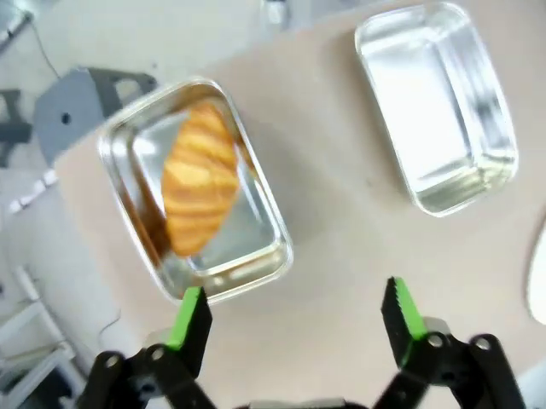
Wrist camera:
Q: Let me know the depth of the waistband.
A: not found
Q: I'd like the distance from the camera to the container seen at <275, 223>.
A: 30.8 cm
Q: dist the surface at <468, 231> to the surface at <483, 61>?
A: 18.7 cm
